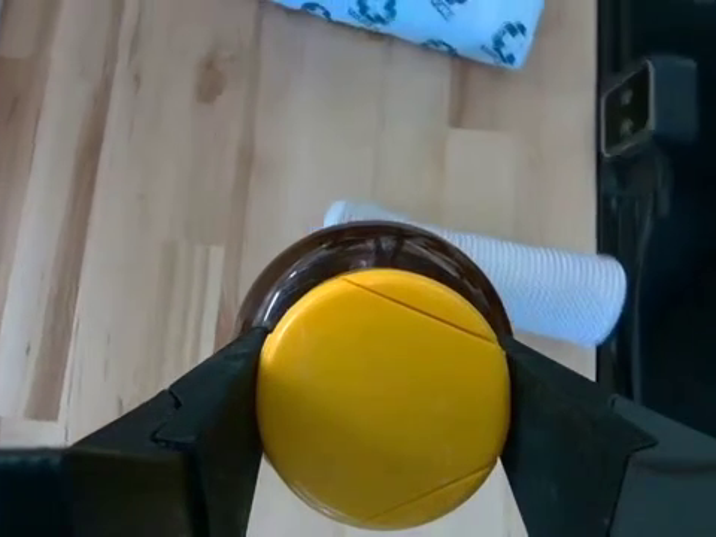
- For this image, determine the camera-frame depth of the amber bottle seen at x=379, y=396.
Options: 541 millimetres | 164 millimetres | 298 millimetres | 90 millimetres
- 90 millimetres
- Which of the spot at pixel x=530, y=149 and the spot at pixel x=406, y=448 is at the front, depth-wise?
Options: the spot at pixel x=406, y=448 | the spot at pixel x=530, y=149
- the spot at pixel x=406, y=448
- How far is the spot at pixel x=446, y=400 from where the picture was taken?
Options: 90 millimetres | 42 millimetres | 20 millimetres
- 90 millimetres
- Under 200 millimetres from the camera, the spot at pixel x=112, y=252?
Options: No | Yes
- No
